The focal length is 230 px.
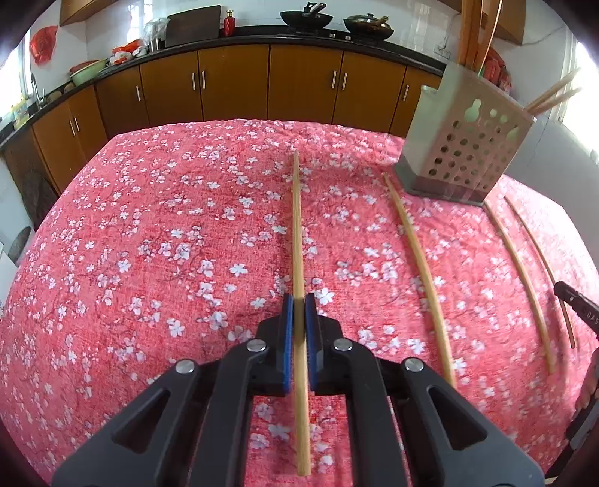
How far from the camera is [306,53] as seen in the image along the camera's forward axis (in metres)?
0.870

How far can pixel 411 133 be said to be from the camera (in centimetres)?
19.8

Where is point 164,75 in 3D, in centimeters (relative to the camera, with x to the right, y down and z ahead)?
(-73.6, -92.5, 84.2)

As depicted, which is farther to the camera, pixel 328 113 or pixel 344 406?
pixel 328 113

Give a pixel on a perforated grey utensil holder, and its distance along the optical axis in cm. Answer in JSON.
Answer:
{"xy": [464, 141], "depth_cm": 15.9}

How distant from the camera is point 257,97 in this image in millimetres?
1055

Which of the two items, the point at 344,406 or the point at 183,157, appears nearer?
the point at 344,406

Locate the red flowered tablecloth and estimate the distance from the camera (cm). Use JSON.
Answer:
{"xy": [149, 263], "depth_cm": 13.8}

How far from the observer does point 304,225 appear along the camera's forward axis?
172 millimetres

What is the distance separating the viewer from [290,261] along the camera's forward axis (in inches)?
5.93

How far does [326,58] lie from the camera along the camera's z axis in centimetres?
89.2

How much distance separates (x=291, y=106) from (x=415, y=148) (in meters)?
1.154

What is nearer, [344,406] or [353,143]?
[344,406]

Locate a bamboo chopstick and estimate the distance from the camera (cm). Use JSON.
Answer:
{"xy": [297, 225], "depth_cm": 16.6}

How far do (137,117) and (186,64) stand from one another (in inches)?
18.32

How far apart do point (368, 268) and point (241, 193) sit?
0.120 m

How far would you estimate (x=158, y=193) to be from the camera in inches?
7.20

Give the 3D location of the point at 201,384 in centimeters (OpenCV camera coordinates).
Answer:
(-3.3, 4.7, 6.2)

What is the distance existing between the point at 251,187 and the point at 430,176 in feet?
0.578

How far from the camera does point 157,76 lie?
0.833 meters
